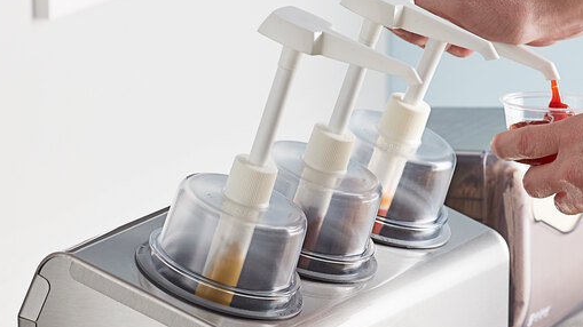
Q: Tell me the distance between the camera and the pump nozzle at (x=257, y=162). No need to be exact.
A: 5 ft.
